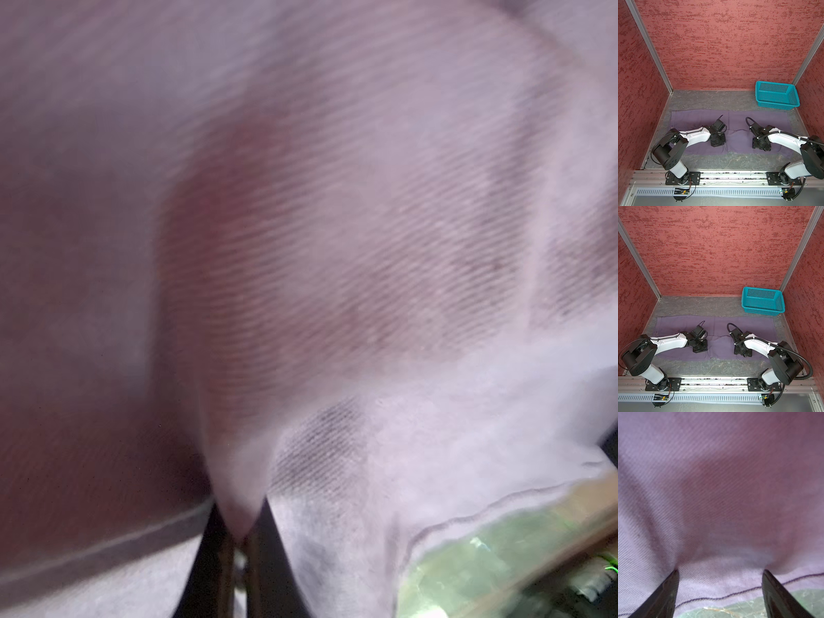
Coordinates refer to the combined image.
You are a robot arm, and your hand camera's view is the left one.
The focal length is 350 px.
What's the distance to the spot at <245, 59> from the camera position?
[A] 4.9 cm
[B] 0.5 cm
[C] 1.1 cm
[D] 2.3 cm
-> A
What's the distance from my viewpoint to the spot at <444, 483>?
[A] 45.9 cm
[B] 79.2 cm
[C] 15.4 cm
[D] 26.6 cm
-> C
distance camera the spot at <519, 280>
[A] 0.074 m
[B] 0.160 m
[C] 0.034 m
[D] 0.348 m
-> A
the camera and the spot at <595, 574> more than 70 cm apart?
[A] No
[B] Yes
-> A
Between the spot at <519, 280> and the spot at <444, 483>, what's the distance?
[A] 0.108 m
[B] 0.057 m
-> A
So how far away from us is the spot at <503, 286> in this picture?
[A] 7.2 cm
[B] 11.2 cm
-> A
